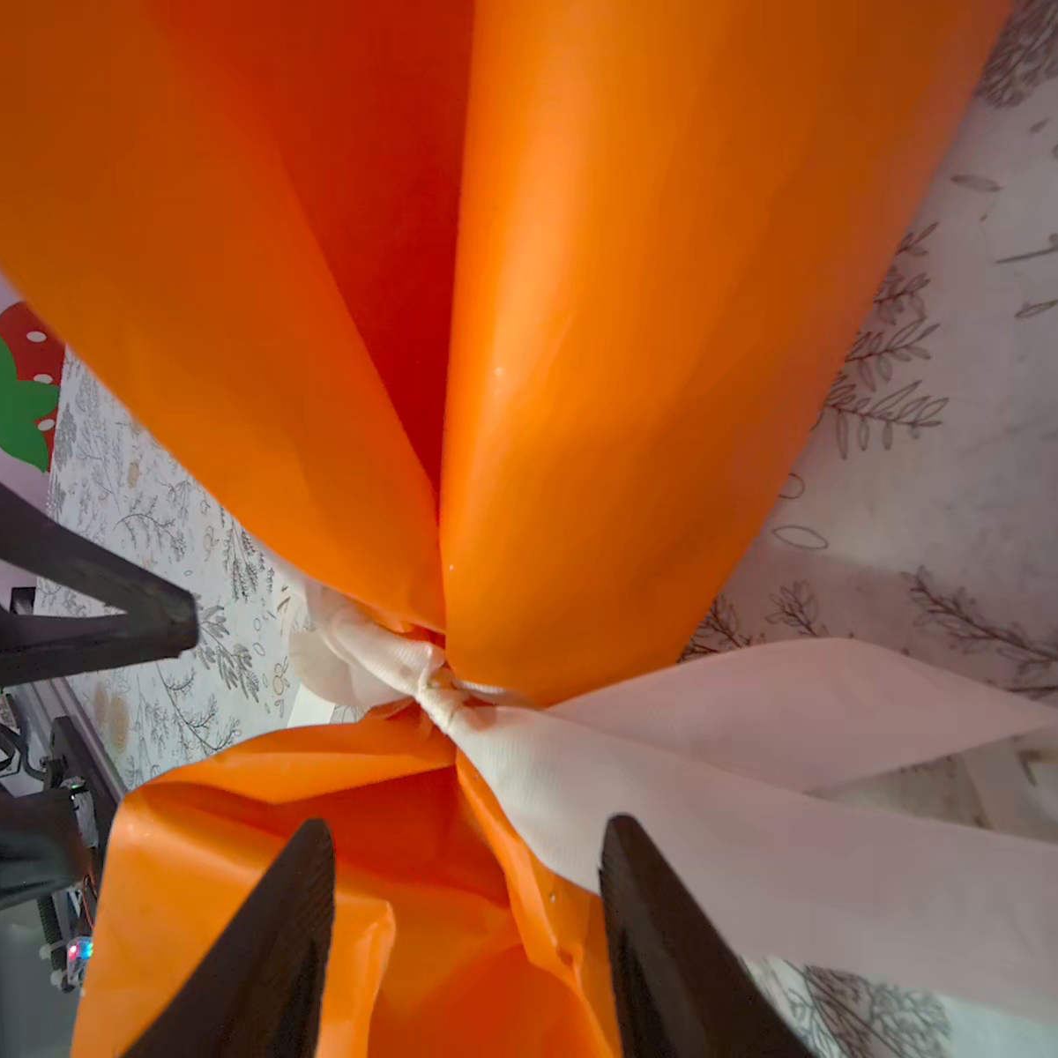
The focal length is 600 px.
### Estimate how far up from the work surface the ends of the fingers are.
About 80 millimeters

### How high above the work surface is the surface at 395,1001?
About 67 millimeters

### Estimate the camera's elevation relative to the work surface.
About 151 millimeters

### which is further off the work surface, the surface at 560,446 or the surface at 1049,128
The surface at 560,446

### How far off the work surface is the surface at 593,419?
About 68 millimeters

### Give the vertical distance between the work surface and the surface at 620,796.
About 47 millimeters

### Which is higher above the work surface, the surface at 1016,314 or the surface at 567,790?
The surface at 567,790

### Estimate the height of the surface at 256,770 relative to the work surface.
About 83 millimeters

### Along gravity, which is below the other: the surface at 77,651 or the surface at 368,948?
The surface at 368,948

